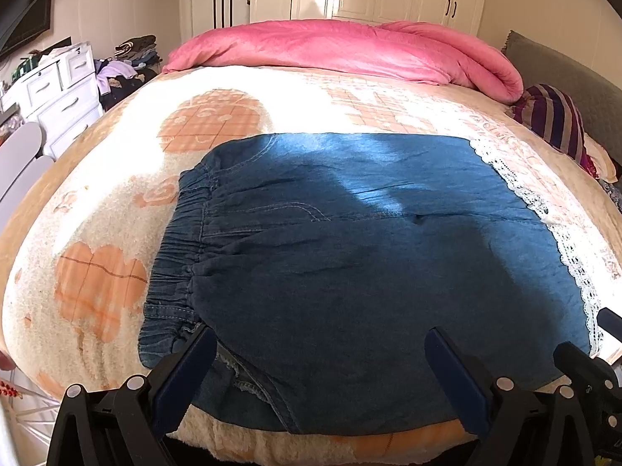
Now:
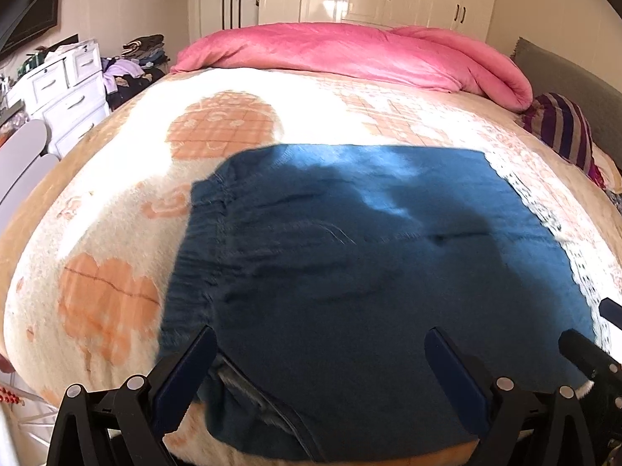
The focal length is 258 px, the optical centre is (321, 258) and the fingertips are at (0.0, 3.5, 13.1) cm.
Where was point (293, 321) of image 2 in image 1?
[269, 293]
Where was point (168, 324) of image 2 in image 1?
[153, 297]
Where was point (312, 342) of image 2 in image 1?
[288, 312]
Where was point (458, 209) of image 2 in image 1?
[438, 191]
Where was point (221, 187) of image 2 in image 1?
[207, 175]
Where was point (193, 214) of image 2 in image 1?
[180, 200]
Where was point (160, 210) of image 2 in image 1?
[151, 199]
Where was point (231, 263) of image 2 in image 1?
[213, 242]
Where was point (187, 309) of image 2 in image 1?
[171, 283]
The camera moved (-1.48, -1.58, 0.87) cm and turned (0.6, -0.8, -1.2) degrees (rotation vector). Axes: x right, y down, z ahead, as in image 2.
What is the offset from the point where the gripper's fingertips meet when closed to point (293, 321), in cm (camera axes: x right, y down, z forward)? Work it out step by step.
In image 1: (269, 293)
Lens distortion: small
Without the rotation = (269, 293) rotated by (-0.6, 0.8, 1.2) degrees = (272, 295)
Disparity in y = 295 − 321 = -26 px
Pixels from centre = 295 − 258 = 37 px
Depth = (focal length × move down − pixels from centre × move ahead) / disparity = (258 × (-1.58) − 37 × 0.87) / (-26) = (-407.64 − 32.19) / (-26) = -439.83 / (-26) = 16.9 cm
Right of the camera ≈ -1.9 cm
Down from the camera ≈ 4.3 cm
Offset = (right, down, depth) − fingertips = (-1.9, 4.3, 16.9) − (0.0, 3.5, 13.1) = (-1.9, 0.8, 3.8) cm
If I closed now, would that point be between the fingertips? no
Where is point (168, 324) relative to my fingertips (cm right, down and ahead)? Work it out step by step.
In image 1: (153, 297)
Lens distortion: too large to triangulate
Estimated depth ≈ 13.7 cm
Right of the camera ≈ -9.6 cm
Down from the camera ≈ 4.1 cm
Offset = (right, down, depth) − fingertips = (-9.6, 4.1, 13.7) − (0.0, 3.5, 13.1) = (-9.6, 0.6, 0.6) cm
If I closed now, would that point be between the fingertips? no
